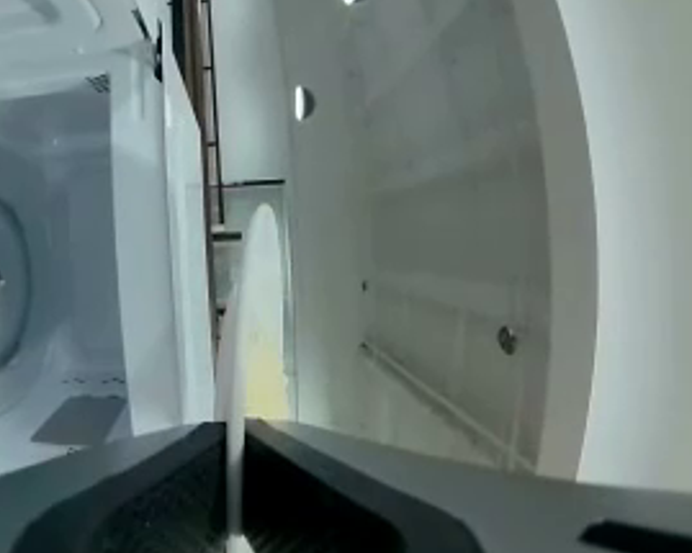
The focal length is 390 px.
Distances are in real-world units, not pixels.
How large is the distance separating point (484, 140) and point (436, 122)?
80.6 centimetres

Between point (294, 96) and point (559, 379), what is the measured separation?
5.197 metres

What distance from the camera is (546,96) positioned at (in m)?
1.272

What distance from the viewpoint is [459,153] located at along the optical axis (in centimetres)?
379.8

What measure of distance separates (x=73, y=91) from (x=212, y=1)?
6.358 meters

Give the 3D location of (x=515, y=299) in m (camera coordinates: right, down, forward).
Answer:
(1.439, 0.207, 3.398)

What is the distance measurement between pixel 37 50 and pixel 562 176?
146.9cm

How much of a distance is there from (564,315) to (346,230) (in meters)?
4.760

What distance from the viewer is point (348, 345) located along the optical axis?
20.412 ft

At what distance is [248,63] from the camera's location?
5.183m

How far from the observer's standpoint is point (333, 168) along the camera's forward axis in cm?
576.1

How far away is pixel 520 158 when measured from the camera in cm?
307.2

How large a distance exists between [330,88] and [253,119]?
1.254 meters

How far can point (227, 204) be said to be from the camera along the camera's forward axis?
18.984 ft

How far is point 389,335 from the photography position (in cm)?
574.5

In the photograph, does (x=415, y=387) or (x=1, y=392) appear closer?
(x=1, y=392)

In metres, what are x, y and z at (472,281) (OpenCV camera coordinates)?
(1.234, 0.060, 3.957)

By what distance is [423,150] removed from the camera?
439.8cm

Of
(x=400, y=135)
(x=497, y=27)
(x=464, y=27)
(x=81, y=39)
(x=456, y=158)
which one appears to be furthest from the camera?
(x=400, y=135)

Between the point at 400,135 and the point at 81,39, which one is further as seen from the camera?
the point at 400,135

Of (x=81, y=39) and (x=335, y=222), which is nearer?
(x=81, y=39)

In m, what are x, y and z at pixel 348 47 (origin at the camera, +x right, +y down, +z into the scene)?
(0.197, -3.371, 5.326)

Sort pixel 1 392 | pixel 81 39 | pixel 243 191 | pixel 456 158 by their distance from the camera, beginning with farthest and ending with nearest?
1. pixel 243 191
2. pixel 456 158
3. pixel 1 392
4. pixel 81 39
